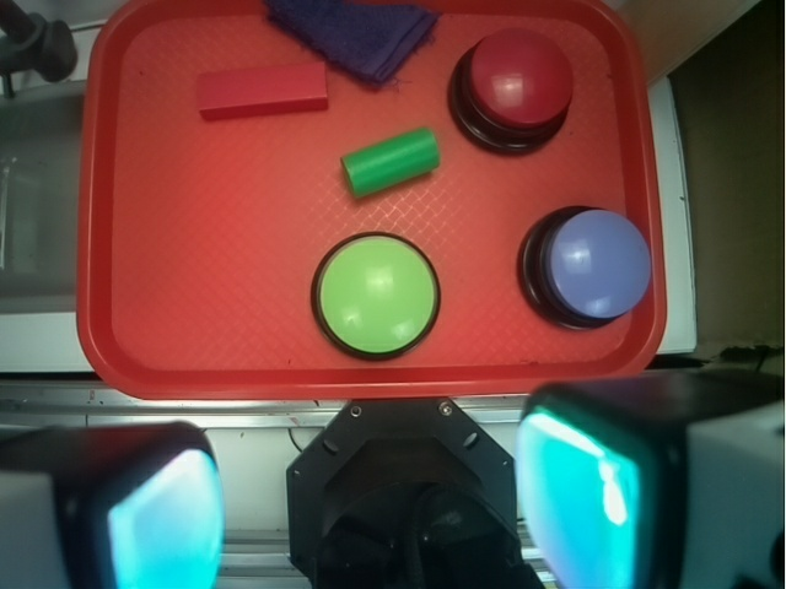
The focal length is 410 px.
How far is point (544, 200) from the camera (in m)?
0.289
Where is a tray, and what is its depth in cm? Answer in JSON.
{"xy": [186, 308], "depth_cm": 28.0}
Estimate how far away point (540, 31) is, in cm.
29.6
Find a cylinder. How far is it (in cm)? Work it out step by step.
Position in the image: (391, 161)
Edge pixels: (347, 179), (438, 145)
Apparent span = √((438 − 347)² + (179 − 145)²) = 97 px
Real span ≈ 6.3 cm
Distance from the camera = focal length × real span ÷ apparent span = 410 × 6.3 ÷ 97 = 26.6 cm
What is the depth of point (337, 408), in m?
0.277
